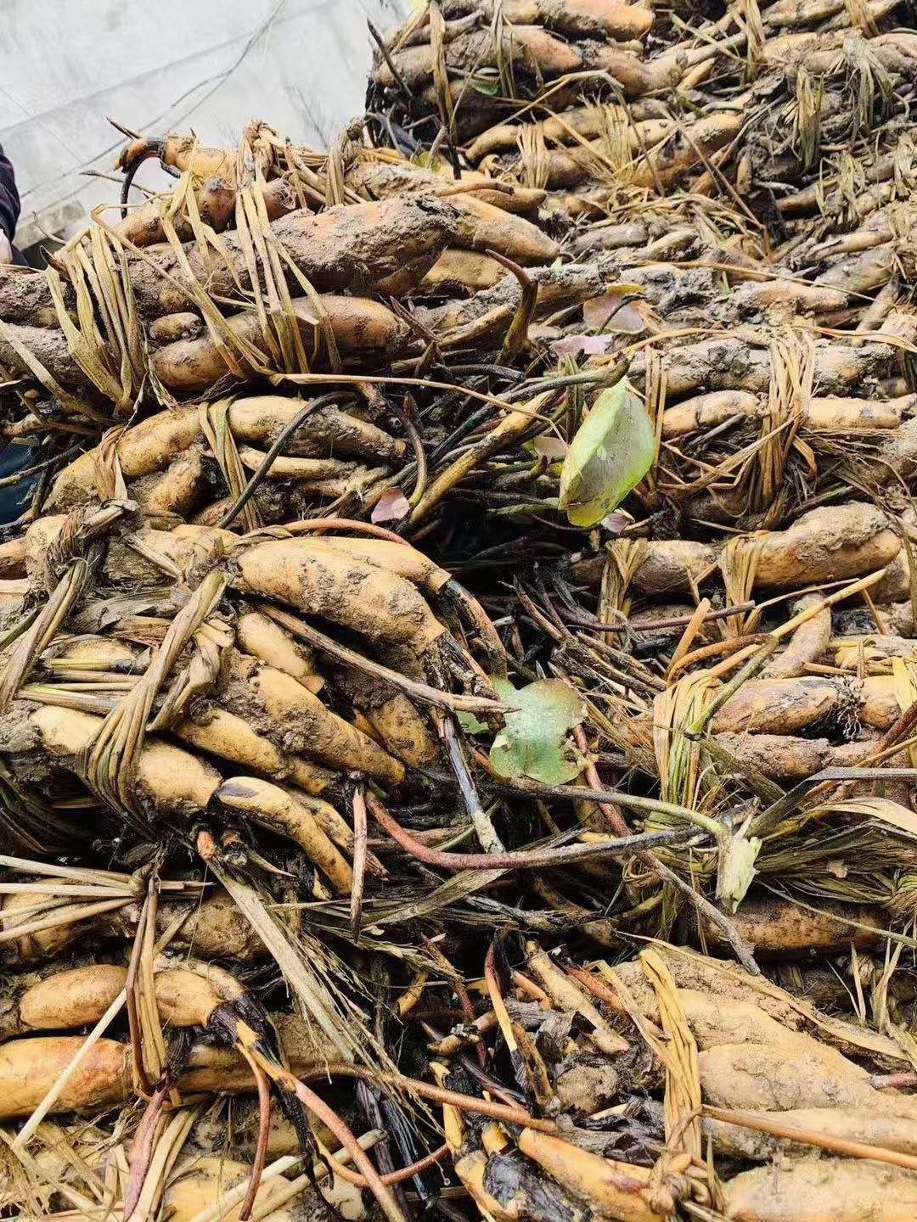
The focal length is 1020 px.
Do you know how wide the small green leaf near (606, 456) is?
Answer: 52 millimeters
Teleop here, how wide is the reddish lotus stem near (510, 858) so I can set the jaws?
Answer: 8 millimeters
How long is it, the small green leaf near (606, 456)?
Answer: 95 millimeters
